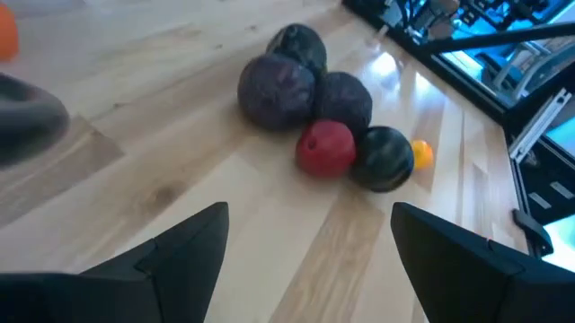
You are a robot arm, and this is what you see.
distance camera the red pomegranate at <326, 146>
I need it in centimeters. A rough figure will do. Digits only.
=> 22
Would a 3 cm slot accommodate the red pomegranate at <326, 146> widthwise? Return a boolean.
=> False
